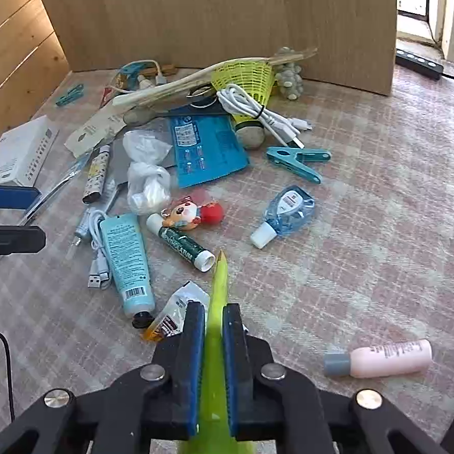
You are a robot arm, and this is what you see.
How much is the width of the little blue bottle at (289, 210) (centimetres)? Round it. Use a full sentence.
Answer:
A grasp on the little blue bottle at (289, 210) requires a jaw opening of about 3 cm.
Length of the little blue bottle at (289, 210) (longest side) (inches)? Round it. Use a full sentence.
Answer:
In the real world, the longest dimension of the little blue bottle at (289, 210) is about 2 in.
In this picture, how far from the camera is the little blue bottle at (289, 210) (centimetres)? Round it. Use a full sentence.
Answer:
The little blue bottle at (289, 210) is at a depth of 22 cm.
